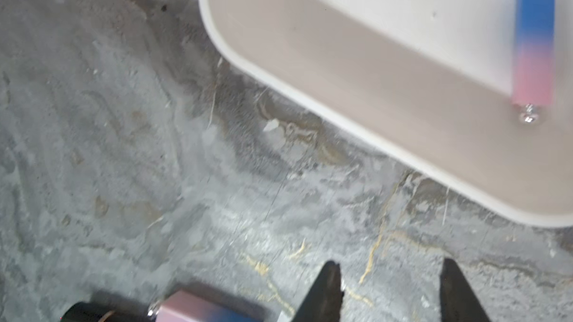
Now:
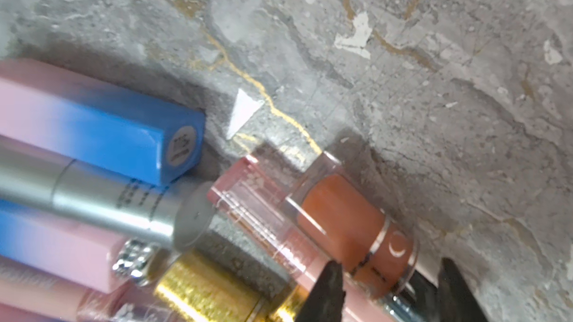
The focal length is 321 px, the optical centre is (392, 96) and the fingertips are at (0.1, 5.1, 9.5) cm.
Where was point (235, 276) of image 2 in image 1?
out of view
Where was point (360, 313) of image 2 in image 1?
out of view
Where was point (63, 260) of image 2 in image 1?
out of view
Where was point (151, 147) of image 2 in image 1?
out of view
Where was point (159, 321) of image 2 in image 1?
out of view
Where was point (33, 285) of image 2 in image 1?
out of view
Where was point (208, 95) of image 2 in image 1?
[265, 313]
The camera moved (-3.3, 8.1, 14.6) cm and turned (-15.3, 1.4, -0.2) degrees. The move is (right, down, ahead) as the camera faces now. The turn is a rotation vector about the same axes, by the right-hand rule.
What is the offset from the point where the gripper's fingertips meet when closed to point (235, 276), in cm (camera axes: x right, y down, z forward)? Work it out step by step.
In image 1: out of view, so can't triangulate
Depth ≈ 12.9 cm
Right of the camera ≈ -6.3 cm
Down from the camera ≈ 6.8 cm
From the fingertips = (right, down, depth) - fingertips = (-6.3, 6.8, 12.9) - (0.1, 5.1, 9.5) = (-6.4, 1.7, 3.4) cm
Is that point where the fingertips would close? no
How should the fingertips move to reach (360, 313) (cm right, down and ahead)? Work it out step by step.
In image 1: out of view, so can't triangulate
Depth ≈ 10.5 cm
Right of the camera ≈ -1.1 cm
Down from the camera ≈ 6.6 cm
From the fingertips = (right, down, depth) - fingertips = (-1.1, 6.6, 10.5) - (0.1, 5.1, 9.5) = (-1.2, 1.5, 1.0) cm
Is that point where the fingertips would close? no
